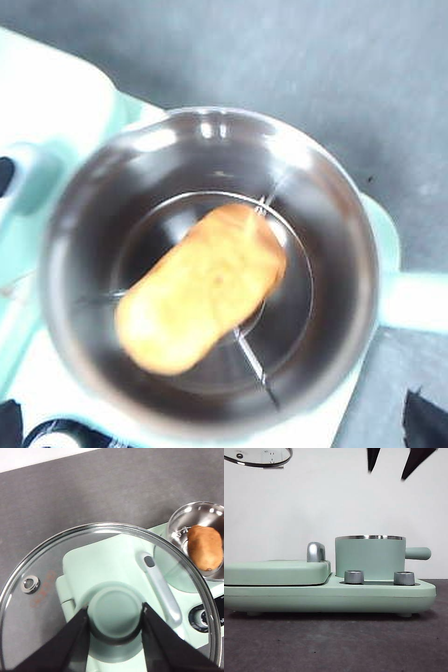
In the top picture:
The gap between the jaw tips and the potato @ [200, 286] is about 14.1 cm.
To be in line with the small steamer @ [331, 226], the fingertips should slide 5.3 cm to the right.
Ignoring sideways offset, the small steamer @ [331, 226] is ahead of the fingertips along the gripper's pointing direction by 14.9 cm.
